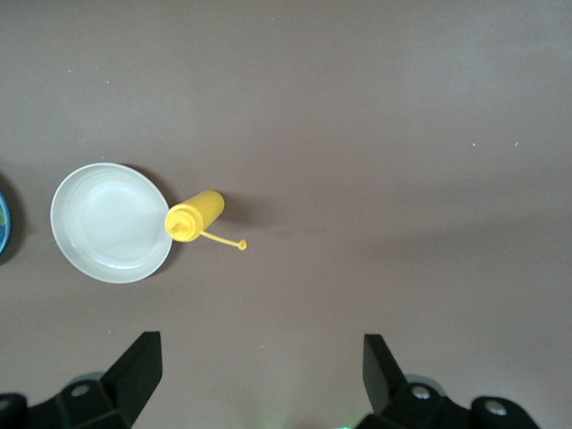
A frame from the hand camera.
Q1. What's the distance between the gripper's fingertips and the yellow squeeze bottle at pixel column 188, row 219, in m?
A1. 0.279 metres.

